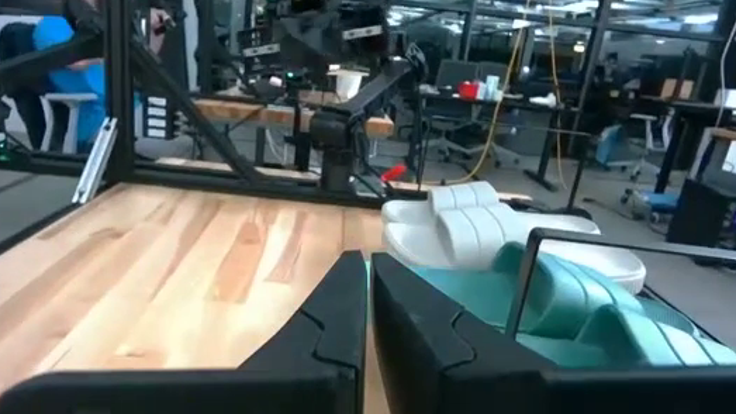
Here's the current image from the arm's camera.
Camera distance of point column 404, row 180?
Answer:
890 millimeters
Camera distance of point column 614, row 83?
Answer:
4571 millimeters
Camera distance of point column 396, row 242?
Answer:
464 millimeters
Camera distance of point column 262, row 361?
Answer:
60 millimeters
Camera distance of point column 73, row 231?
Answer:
539 millimeters
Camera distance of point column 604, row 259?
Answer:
457 millimeters
